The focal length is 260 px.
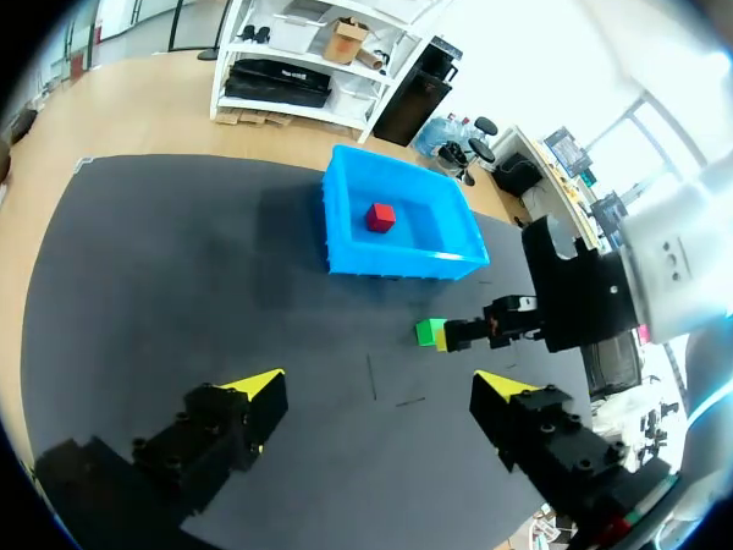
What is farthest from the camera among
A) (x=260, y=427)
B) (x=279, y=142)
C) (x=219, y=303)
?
(x=279, y=142)

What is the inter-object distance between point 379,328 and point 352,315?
0.04m

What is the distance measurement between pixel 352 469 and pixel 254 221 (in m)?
0.31

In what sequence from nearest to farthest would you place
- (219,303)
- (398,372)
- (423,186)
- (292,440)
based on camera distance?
(292,440) < (219,303) < (398,372) < (423,186)

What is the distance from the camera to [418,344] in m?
0.32

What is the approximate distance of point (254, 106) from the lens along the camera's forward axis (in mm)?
1284

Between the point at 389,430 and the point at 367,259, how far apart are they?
0.20 meters

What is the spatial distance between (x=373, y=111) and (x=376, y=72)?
33.0 centimetres

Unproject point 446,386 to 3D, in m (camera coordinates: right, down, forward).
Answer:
(0.104, 0.147, 0.304)

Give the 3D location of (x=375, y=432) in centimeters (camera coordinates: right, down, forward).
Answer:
(0.8, 17.0, 24.1)

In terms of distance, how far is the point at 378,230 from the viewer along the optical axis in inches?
14.18

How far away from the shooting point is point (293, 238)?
0.31 meters

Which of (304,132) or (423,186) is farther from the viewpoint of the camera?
(304,132)

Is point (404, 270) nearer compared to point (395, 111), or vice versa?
point (404, 270)

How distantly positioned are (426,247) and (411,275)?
0.07 metres

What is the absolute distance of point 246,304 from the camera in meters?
0.25

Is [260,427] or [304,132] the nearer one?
[260,427]

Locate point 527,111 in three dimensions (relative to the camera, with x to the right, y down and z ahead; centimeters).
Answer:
(158.1, -165.7, 181.5)

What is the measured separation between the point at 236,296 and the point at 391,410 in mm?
210

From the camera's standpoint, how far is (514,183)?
2.44 meters

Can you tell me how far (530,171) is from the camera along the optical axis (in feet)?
7.40

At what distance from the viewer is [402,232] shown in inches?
15.31

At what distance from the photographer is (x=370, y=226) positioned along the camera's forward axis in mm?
354
